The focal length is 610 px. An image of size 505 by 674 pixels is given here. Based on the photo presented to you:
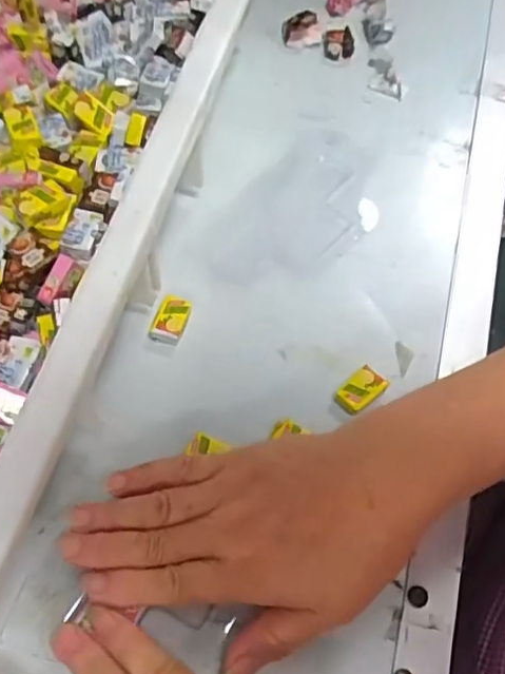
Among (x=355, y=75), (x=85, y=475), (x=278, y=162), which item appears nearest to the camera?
(x=85, y=475)

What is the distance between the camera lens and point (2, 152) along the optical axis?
1.159ft

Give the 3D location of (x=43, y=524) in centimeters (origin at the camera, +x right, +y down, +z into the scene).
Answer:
(-10.6, 9.6, 29.5)

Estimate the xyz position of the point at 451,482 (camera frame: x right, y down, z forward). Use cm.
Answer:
(8.6, 6.4, 26.4)

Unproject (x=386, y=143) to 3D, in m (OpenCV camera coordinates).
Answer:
(0.088, -0.124, 0.441)

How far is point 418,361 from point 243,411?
4.01 inches

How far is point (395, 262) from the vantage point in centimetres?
39.8

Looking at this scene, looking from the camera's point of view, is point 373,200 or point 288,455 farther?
point 373,200

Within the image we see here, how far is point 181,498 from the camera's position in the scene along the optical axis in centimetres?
27.5

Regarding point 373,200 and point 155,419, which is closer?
point 155,419

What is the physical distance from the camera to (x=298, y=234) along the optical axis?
402 mm

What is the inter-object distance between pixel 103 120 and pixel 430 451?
0.840ft

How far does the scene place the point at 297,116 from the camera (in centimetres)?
45.2

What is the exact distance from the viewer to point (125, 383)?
13.34 inches

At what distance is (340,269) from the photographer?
39.2 centimetres

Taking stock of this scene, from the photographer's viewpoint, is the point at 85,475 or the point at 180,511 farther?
the point at 85,475

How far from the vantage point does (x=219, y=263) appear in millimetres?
380

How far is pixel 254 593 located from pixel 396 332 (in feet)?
0.57

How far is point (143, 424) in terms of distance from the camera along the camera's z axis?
327mm

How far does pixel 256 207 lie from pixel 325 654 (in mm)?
268

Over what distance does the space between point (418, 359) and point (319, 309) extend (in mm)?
62

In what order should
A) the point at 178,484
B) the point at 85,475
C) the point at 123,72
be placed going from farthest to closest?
the point at 123,72 > the point at 85,475 > the point at 178,484
